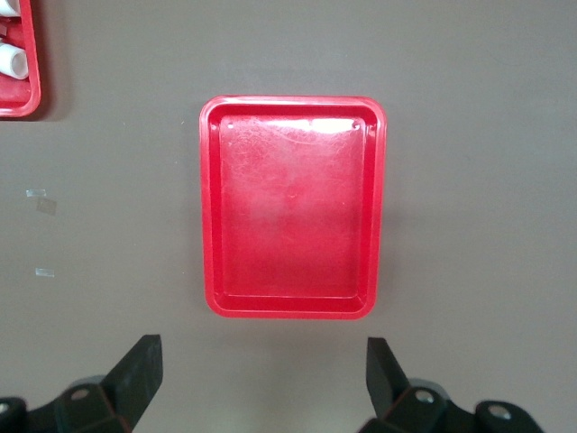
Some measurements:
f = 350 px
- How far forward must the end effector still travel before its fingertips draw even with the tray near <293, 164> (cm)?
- 37.6 centimetres.
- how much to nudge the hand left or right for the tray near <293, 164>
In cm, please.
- Best guess: 1.8 centimetres right.
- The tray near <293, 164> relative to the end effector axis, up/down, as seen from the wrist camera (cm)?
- Approximately 9.7 centimetres up.
